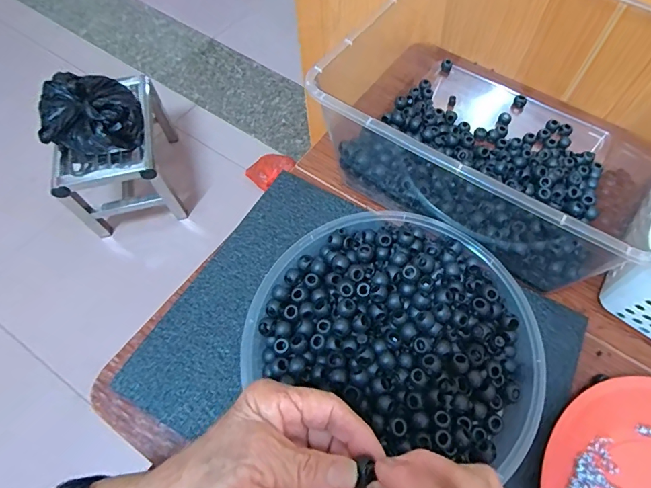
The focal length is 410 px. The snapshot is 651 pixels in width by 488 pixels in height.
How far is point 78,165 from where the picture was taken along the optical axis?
934mm

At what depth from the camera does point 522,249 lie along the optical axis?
1.136 ft

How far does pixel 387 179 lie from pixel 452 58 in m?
0.272

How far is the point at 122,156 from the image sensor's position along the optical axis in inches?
35.77

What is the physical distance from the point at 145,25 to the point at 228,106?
575 millimetres

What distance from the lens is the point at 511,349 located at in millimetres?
346

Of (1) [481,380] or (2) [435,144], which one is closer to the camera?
(1) [481,380]

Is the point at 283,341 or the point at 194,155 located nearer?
the point at 283,341

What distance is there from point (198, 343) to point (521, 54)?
1.643 feet

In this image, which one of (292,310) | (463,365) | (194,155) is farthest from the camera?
(194,155)

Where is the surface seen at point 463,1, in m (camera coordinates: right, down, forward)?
(0.175, -0.310, 0.482)

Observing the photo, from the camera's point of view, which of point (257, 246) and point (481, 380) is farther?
point (257, 246)

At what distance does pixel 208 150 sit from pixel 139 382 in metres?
0.853

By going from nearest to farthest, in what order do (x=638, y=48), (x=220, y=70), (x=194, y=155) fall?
(x=638, y=48)
(x=194, y=155)
(x=220, y=70)

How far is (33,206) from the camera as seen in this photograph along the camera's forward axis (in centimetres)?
105.5

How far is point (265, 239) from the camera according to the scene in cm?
41.9

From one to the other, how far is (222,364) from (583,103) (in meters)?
0.520

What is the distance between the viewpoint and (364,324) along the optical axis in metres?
0.340

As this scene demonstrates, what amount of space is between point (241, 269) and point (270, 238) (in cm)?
4.1

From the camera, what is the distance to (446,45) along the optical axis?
547mm

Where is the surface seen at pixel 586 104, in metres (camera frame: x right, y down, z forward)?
(0.338, -0.180, 0.485)

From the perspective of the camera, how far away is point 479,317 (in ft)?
1.142

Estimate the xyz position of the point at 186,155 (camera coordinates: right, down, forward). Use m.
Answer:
(-0.374, -0.245, 1.146)
